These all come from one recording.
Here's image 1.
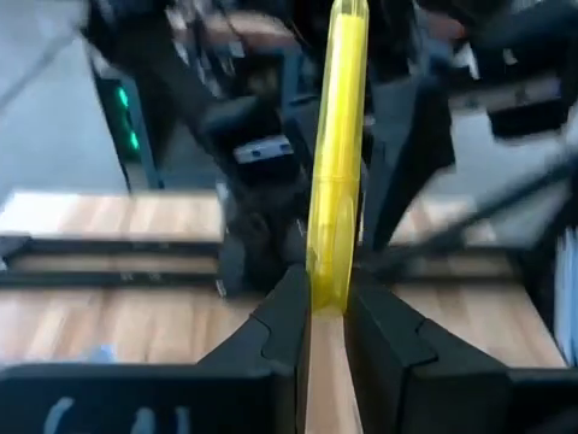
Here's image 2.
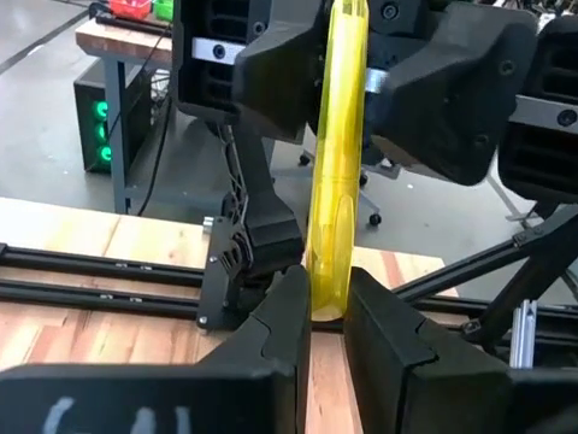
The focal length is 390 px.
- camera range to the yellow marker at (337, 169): 9 centimeters
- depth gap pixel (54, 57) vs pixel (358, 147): 250 centimeters
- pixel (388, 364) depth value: 7 centimeters
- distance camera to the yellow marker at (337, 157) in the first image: 9 centimeters
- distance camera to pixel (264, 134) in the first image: 24 centimeters
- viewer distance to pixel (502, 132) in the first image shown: 19 centimeters
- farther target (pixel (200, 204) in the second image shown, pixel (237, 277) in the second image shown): pixel (200, 204) in the second image shown
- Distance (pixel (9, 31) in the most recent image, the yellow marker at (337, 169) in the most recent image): 350 centimeters
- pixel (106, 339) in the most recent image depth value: 46 centimeters
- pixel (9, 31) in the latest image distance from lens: 271 centimeters
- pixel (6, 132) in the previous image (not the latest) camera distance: 199 centimeters
